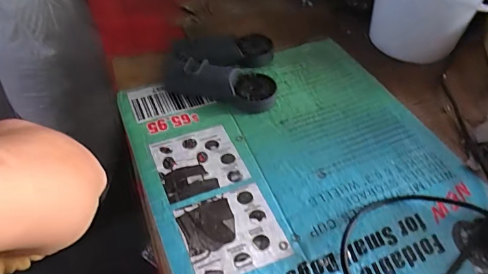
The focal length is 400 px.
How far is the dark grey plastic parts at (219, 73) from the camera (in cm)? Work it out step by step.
Edge pixels: (163, 83), (276, 83)
Physical size: about 17.5 cm
Size in the image = 276 - 163 = 113 px
Depth = focal length * physical size / size in the image = 400 * 17.5 / 113 = 61.9 cm
